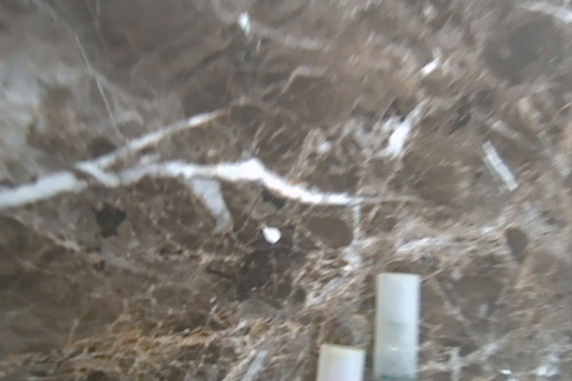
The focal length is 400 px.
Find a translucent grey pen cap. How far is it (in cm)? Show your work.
Location: (396, 288)
Opposite edges: (375, 326), (418, 328)
Size in the image = sqrt((418 - 375)**2 + (328 - 326)**2) = 43 px
Actual size ~ 1.6 cm
Distance = focal length * actual size / size in the image = 400 * 1.6 / 43 = 14.9 cm
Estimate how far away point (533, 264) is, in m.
0.194
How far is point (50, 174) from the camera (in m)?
0.114
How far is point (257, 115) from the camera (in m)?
0.143
